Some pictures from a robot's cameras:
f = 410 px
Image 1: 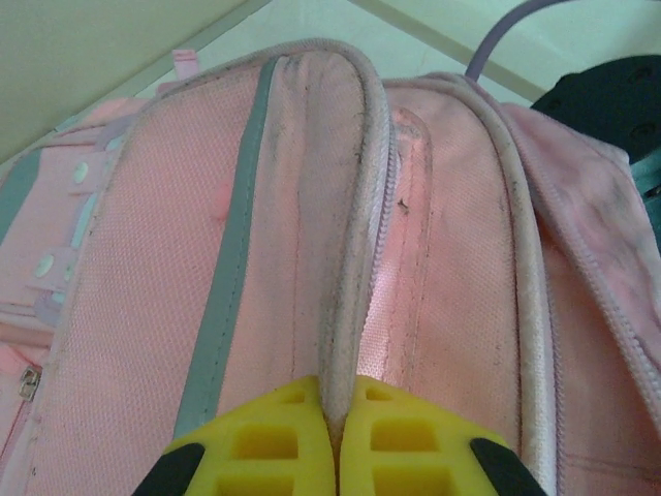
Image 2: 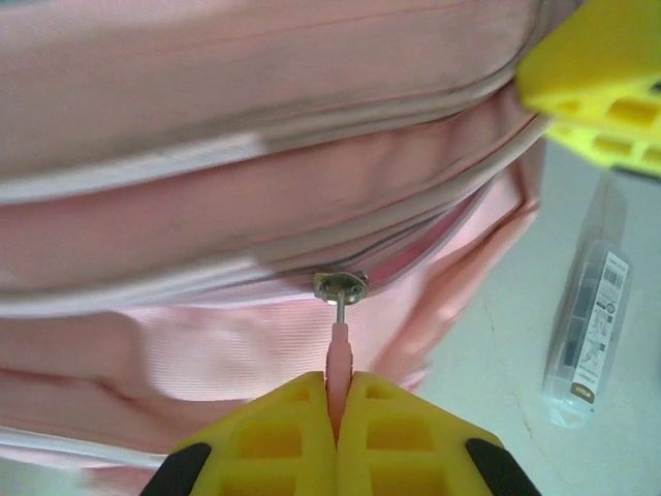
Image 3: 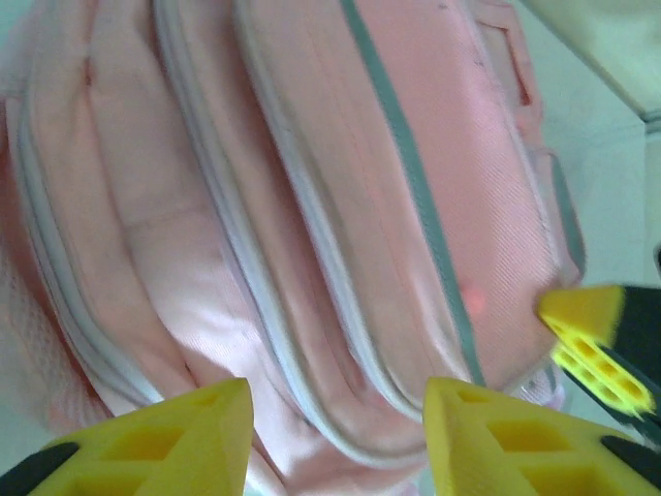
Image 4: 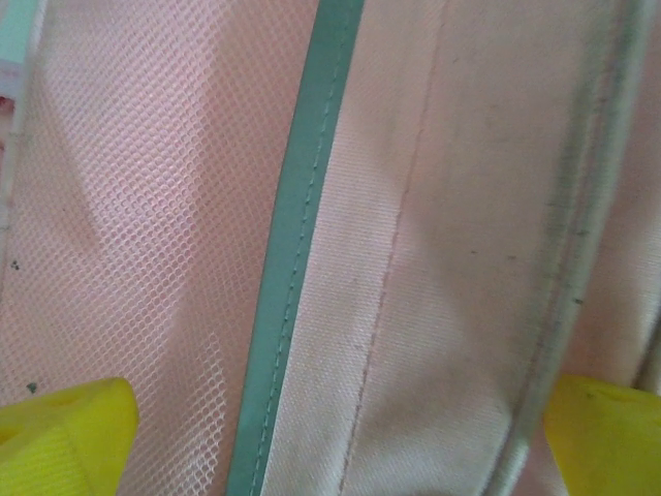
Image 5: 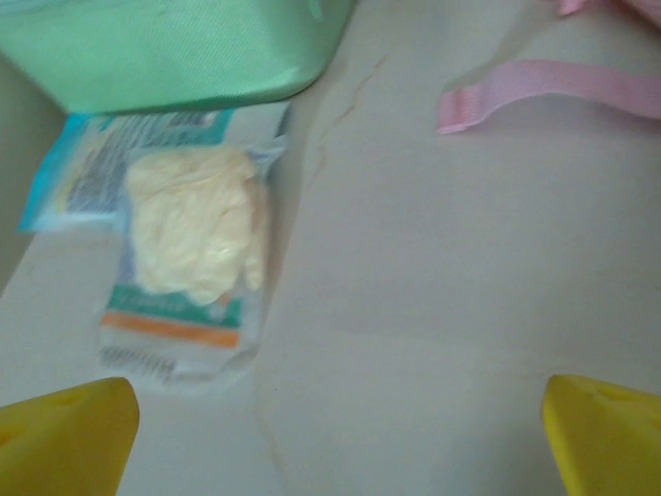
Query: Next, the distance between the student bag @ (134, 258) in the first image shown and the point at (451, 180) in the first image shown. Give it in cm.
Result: Close to 10.5 cm.
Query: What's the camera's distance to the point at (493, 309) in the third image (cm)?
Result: The depth is 20.1 cm.
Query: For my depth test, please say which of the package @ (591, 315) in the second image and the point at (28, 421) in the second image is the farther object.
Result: The package @ (591, 315) in the second image is farther.
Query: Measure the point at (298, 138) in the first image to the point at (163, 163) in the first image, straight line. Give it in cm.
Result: That's roughly 5.5 cm.
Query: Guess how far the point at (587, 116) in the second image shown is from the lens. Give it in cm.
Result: Depth: 10.4 cm.
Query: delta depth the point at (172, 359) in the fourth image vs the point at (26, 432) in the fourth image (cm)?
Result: by 5.4 cm
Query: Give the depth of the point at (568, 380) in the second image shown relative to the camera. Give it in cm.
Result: I'd estimate 28.1 cm.
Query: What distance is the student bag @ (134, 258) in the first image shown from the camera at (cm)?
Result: 13.7 cm or so.
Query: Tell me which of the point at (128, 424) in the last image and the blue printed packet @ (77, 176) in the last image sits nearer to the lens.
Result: The point at (128, 424) in the last image is closer to the camera.
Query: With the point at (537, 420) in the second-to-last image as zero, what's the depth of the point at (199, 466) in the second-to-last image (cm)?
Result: About 2.7 cm.
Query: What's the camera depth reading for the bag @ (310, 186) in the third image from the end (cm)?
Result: I'd say 14.5 cm.
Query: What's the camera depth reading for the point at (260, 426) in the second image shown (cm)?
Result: Roughly 7.1 cm from the viewpoint.
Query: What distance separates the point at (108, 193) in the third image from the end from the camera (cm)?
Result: About 16.9 cm.
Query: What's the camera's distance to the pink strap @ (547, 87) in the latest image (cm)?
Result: 17.3 cm or so.
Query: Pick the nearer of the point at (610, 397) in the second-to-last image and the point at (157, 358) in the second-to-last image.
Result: the point at (610, 397) in the second-to-last image
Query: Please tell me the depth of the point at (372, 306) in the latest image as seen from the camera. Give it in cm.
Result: The point at (372, 306) in the latest image sits about 16.8 cm away.
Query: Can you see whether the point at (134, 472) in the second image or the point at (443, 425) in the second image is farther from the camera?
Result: The point at (134, 472) in the second image is more distant.
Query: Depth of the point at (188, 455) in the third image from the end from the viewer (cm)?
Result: Roughly 6.1 cm from the viewpoint.
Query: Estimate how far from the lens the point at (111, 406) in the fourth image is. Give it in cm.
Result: The depth is 8.5 cm.
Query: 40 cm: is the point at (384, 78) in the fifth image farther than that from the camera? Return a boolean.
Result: False
